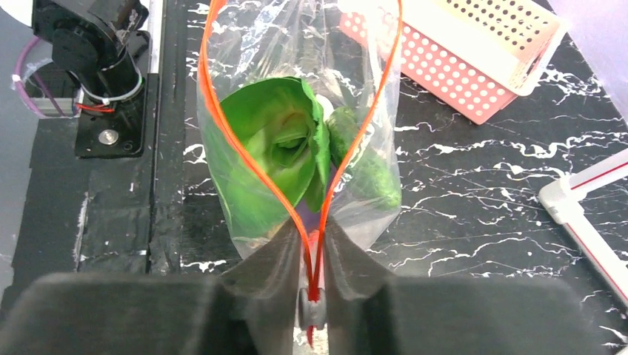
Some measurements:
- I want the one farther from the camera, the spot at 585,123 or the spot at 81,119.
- the spot at 585,123
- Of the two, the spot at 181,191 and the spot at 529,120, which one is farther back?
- the spot at 529,120
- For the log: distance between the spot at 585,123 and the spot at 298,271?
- 61.9 cm
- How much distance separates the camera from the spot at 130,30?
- 32.4 cm
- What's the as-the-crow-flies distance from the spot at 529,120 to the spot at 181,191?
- 52.0 cm
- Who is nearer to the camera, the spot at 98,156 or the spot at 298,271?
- the spot at 298,271
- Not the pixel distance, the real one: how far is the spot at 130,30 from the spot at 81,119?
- 12.7 cm
